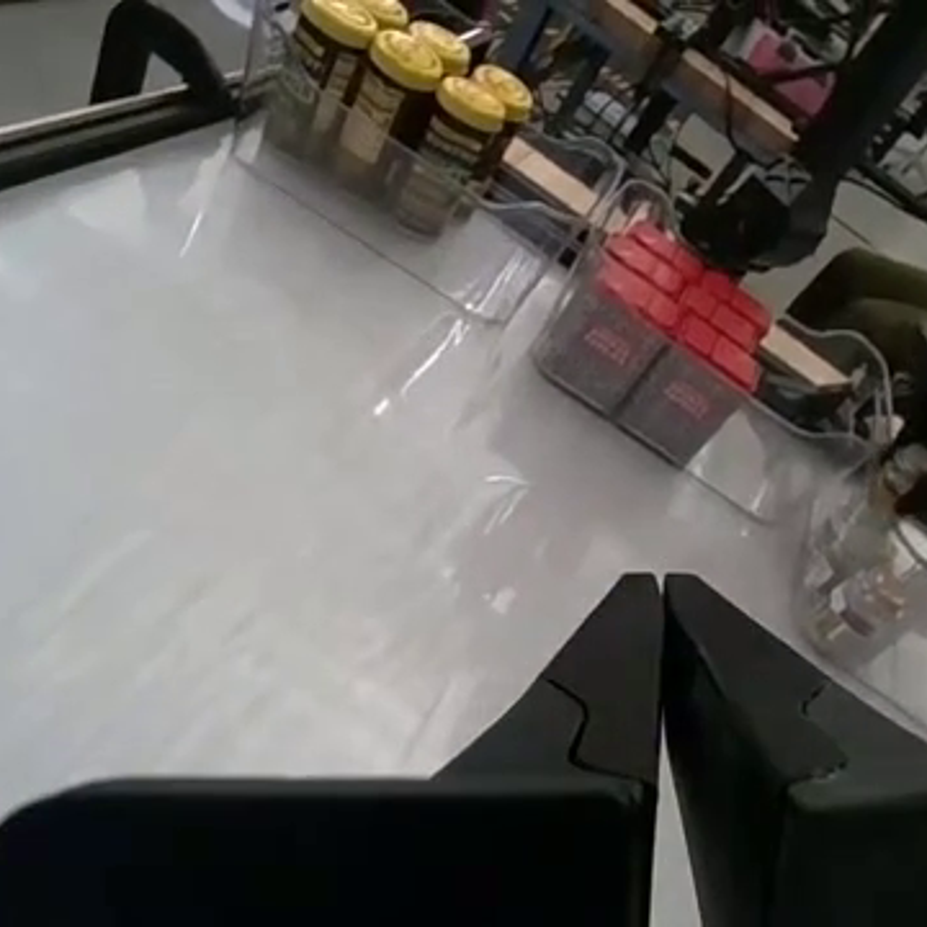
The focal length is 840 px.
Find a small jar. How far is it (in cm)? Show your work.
Pixel: (467, 119)
Opposite edges: (410, 227), (482, 85)
Size in the image = √((482 - 410)² + (227 - 85)²) = 159 px
Real size ≈ 11.2 cm
Depth = focal length × real size / size in the image = 840 × 11.2 / 159 = 59.2 cm
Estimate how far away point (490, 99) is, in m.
0.584
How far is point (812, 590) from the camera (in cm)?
57.7
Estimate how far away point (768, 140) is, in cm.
156.1
